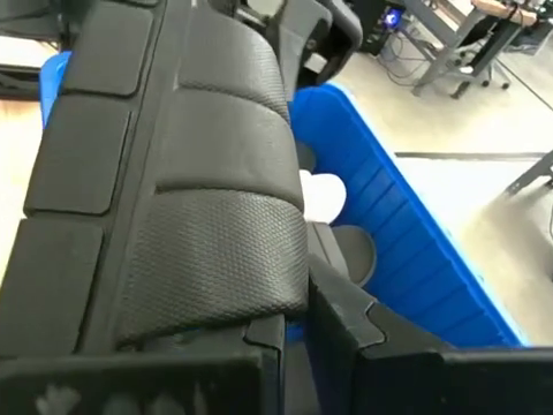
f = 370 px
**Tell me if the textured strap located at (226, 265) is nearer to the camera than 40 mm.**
No

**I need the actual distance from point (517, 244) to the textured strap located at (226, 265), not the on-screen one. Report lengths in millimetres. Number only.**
2914

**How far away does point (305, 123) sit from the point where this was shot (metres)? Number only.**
0.66

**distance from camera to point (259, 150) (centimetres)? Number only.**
9

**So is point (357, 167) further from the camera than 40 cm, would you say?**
Yes

